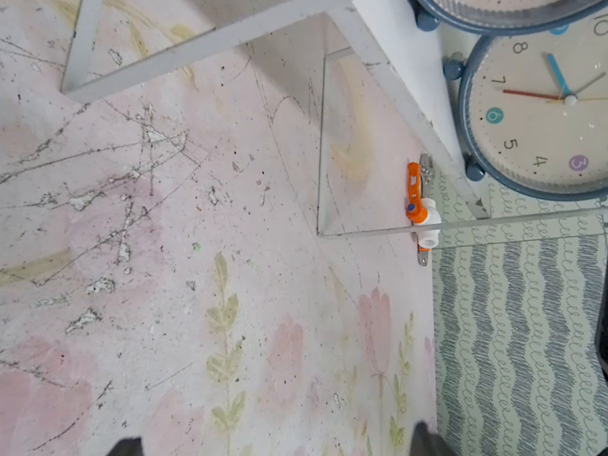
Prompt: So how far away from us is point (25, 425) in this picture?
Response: It's about 207 mm away.

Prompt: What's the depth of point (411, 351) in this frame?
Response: Its depth is about 682 mm.

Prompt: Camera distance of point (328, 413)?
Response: Approximately 452 mm.

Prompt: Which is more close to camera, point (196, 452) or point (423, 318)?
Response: I'd say point (196, 452).

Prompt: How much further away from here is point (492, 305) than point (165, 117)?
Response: Estimated 532 mm.

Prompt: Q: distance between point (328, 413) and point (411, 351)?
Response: approx 265 mm

